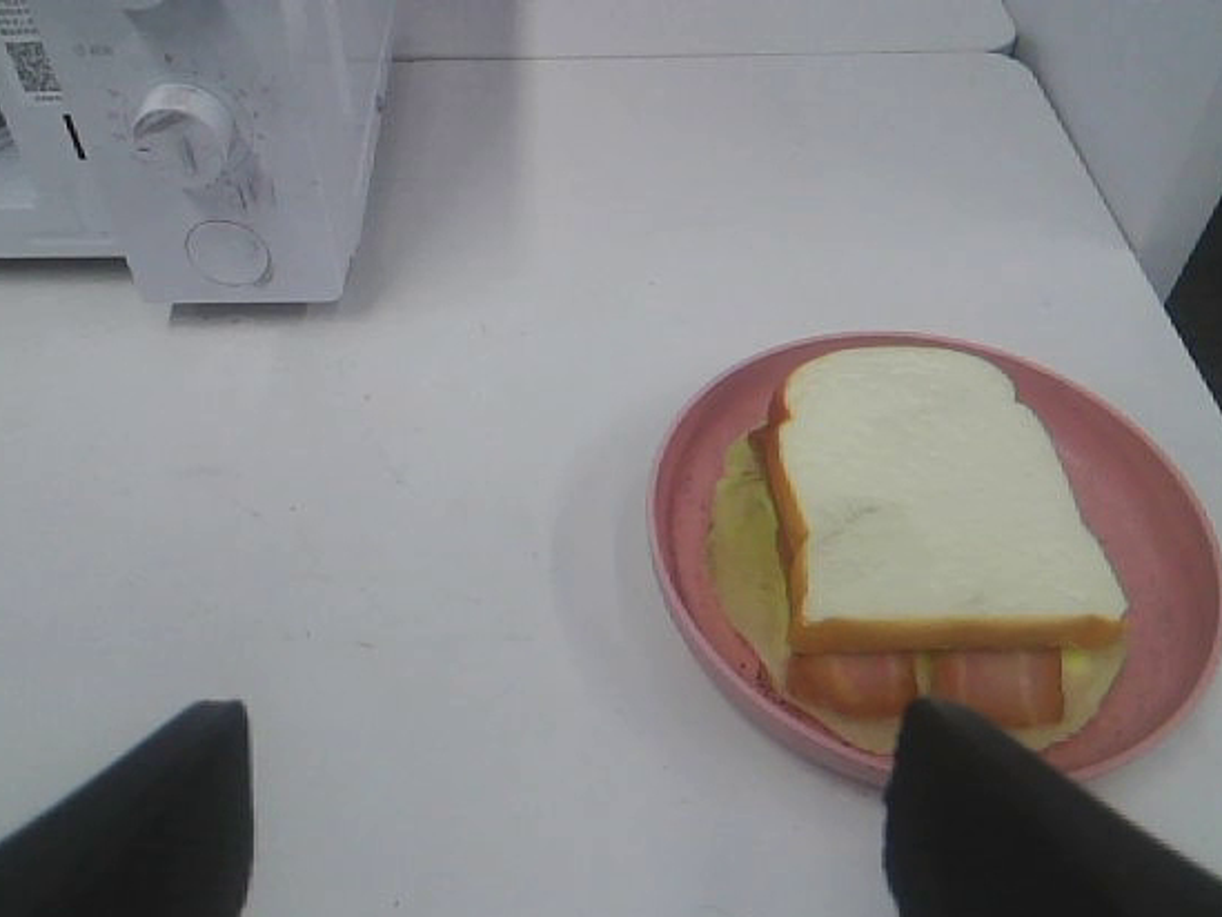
**Question:** Would shifting the round button at (230, 254) to the left, in the camera's view, reduce its clearance from the sandwich?
(a) yes
(b) no
**Answer:** b

**Question:** Picture this frame reflected across its horizontal center line. On which side of the sandwich, right or left, does the round button at (230, 254) land?
(a) left
(b) right
**Answer:** a

**Question:** Scanning the photo bottom row first and moving up, which gets encountered earlier, the round button at (230, 254) or the sandwich?
(a) the round button
(b) the sandwich
**Answer:** b

**Question:** Turning the photo upside down by flipping it top to bottom, on which side would the pink dish at (1140, 506) appear, right or left?
(a) left
(b) right
**Answer:** b

**Question:** Relative to the pink dish at (1140, 506), is steering to the left a move away from or toward it?
(a) away from
(b) toward
**Answer:** a

